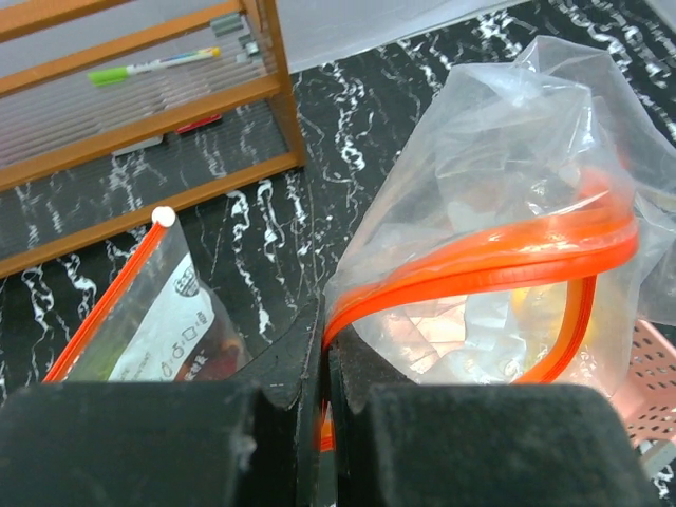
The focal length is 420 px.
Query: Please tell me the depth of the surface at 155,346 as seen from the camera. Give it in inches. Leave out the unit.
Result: 12.7
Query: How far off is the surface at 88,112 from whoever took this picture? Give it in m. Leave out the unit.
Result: 0.430
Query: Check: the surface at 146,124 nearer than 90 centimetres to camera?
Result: yes
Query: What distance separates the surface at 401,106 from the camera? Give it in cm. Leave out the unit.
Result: 59.9
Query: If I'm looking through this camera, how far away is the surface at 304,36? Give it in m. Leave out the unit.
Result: 0.606
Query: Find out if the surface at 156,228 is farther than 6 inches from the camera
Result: yes
